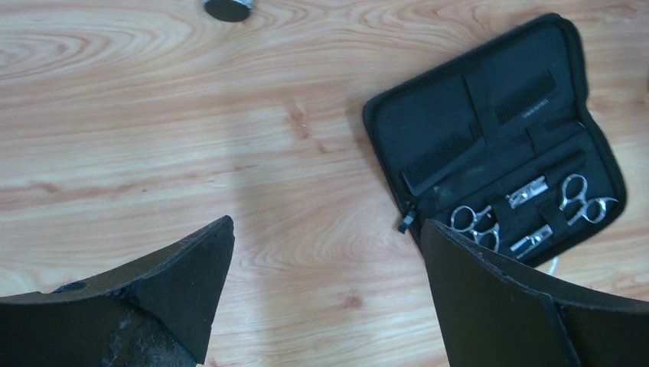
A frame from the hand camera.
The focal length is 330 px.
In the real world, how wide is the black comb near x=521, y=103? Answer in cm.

approx. 2.9cm

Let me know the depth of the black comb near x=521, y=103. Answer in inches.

approx. 12.2in

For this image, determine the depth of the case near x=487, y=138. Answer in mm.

approx. 307mm

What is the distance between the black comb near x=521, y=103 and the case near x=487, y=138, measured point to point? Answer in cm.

approx. 4.8cm

